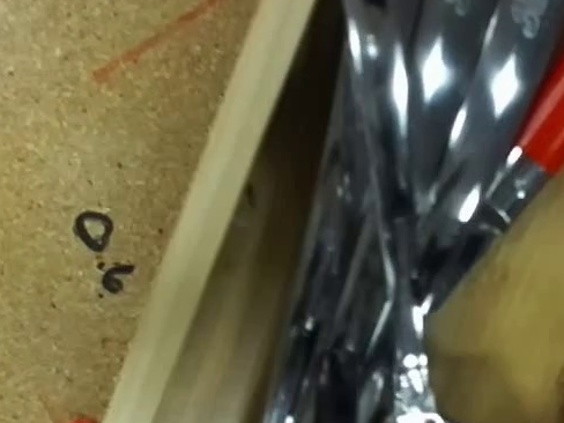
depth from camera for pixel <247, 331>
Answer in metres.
0.156 meters
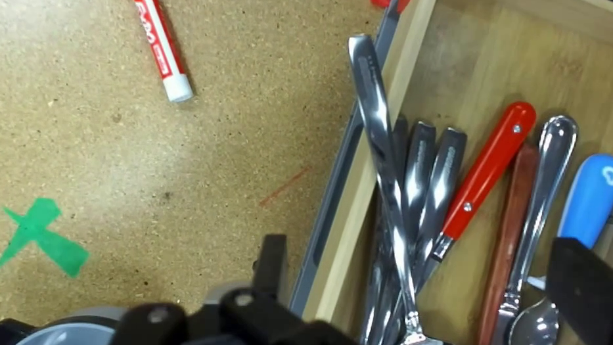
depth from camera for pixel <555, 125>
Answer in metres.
0.258 meters
